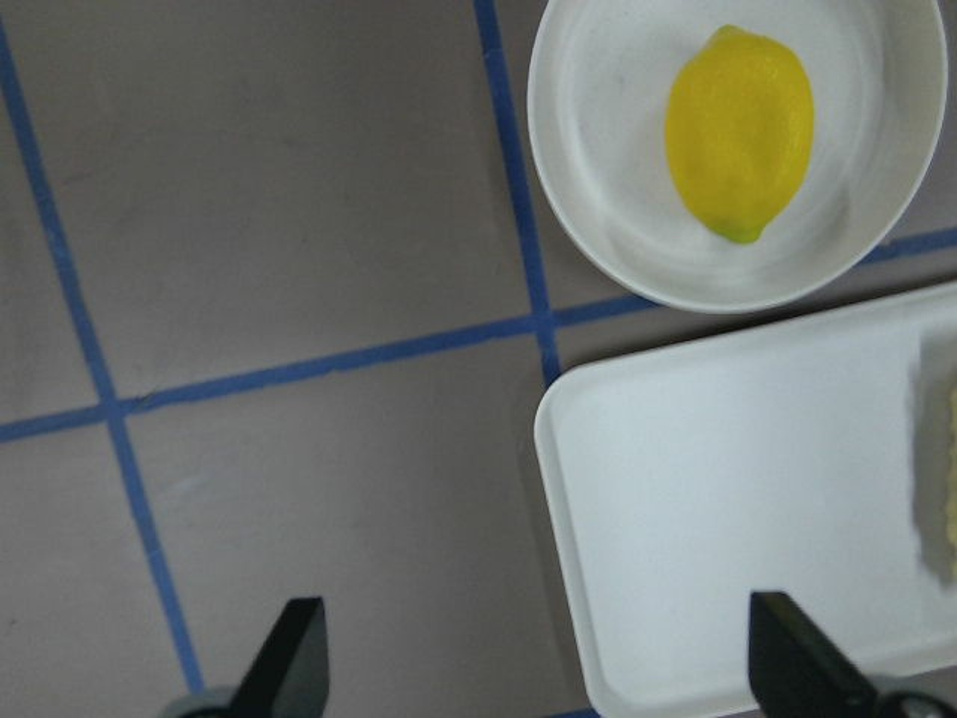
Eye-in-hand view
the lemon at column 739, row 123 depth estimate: 12 inches
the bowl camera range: 13 inches
